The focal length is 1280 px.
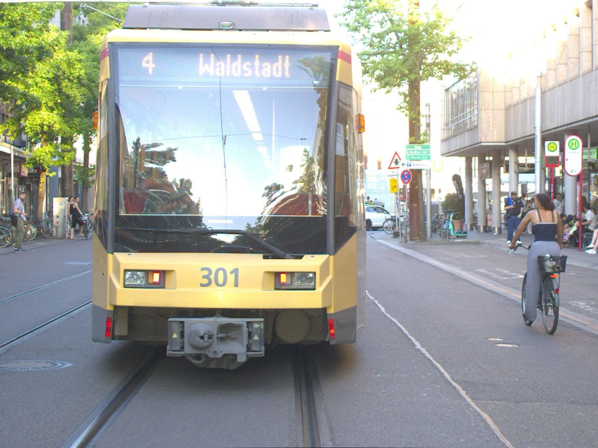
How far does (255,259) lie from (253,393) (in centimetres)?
110

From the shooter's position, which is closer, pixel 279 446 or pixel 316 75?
pixel 279 446

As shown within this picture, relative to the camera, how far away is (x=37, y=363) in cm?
1242

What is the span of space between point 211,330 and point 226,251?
759mm

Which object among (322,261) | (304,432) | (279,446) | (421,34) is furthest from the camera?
(421,34)

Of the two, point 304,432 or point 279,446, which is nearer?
point 279,446

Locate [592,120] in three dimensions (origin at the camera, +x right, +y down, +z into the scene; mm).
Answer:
(9033, -3170, 39300)

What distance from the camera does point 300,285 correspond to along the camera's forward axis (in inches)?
397

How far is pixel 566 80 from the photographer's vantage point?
4395 centimetres

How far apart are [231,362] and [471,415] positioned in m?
1.83

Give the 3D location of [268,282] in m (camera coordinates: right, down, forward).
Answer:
(-0.24, 0.46, 9.98)

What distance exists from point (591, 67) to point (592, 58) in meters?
1.74

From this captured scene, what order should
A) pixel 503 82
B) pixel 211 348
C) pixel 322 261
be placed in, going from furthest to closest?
pixel 503 82, pixel 322 261, pixel 211 348

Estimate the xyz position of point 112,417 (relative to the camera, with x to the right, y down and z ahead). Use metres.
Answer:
(-1.33, 1.37, 9.17)

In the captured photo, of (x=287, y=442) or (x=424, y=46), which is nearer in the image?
(x=287, y=442)

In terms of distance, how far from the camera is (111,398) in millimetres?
10106

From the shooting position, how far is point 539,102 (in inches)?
1883

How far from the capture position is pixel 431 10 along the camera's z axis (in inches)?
2037

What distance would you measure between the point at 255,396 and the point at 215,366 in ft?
1.29

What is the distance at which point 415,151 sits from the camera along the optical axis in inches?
1952

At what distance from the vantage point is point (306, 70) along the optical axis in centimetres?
1069

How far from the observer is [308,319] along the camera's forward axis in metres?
10.8

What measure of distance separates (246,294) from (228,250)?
391mm
